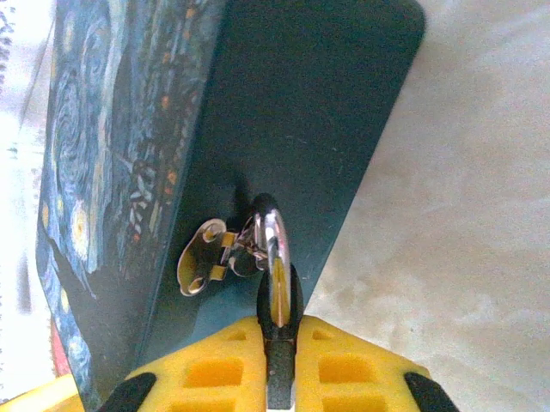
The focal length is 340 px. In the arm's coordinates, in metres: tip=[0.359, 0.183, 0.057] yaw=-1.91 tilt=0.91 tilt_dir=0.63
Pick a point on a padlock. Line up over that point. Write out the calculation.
Padlock: at (276, 296)
Where the gripper would land: (366, 305)
Error right in the picture ≈ 0.008 m, ignoring height (the point only appears left of the landing spot because of the viewpoint)
Error up in the picture ≈ 0.013 m
Picture right, in the arm's axes = (cos(yaw), sin(yaw)) = (cos(-1.91), sin(-1.91)) = (-0.333, -0.943)
Picture up, in the arm's axes = (-sin(yaw), cos(yaw)) = (0.943, -0.333)
Move = error right × picture right + error up × picture up = 0.008 × (-0.333, -0.943) + 0.013 × (0.943, -0.333) = (0.010, -0.012) m
New position = tip + move = (0.359, 0.183) + (0.010, -0.012) = (0.369, 0.171) m
Length of the move = √(0.010² + (-0.012)²) = 0.016 m
Lined up before the move (within 0.02 m)? 0.016 < 0.02, so yes
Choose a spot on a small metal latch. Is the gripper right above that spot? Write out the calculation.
Small metal latch: at (201, 254)
Where the gripper would land: (366, 305)
Error right in the picture ≈ -0.009 m
Error up in the picture ≈ 0.023 m
Picture right, in the arm's axes = (cos(yaw), sin(yaw)) = (cos(-1.91), sin(-1.91)) = (-0.333, -0.943)
Picture up, in the arm's axes = (-sin(yaw), cos(yaw)) = (0.943, -0.333)
Move = error right × picture right + error up × picture up = -0.009 × (-0.333, -0.943) + 0.023 × (0.943, -0.333) = (0.025, 0.001) m
New position = tip + move = (0.359, 0.183) + (0.025, 0.001) = (0.384, 0.184) m
Length of the move = √(0.025² + 0.001²) = 0.025 m
Lined up (within 0.02 m)? 0.025 ≥ 0.02, so no
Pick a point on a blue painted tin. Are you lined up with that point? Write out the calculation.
Blue painted tin: at (292, 112)
Where the gripper would land: (366, 305)
Error right in the picture ≈ 0.009 m, ignoring height (the point only appears left of the landing spot because of the viewpoint)
Error up in the picture ≈ 0.059 m
Picture right, in the arm's axes = (cos(yaw), sin(yaw)) = (cos(-1.91), sin(-1.91)) = (-0.333, -0.943)
Picture up, in the arm's axes = (-sin(yaw), cos(yaw)) = (0.943, -0.333)
Move = error right × picture right + error up × picture up = 0.009 × (-0.333, -0.943) + 0.059 × (0.943, -0.333) = (0.053, -0.028) m
New position = tip + move = (0.359, 0.183) + (0.053, -0.028) = (0.412, 0.155) m
Length of the move = √(0.053² + (-0.028)²) = 0.060 m
Lined up (within 0.02 m)? 0.060 ≥ 0.02, so no
